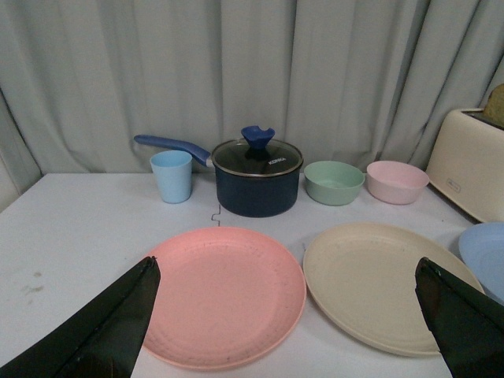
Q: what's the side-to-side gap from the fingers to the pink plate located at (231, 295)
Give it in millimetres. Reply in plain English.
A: 35 millimetres left, approximately.
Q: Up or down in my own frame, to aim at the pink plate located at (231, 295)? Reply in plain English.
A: I'd say down.
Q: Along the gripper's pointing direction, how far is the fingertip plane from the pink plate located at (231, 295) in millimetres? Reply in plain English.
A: Estimated 214 millimetres.
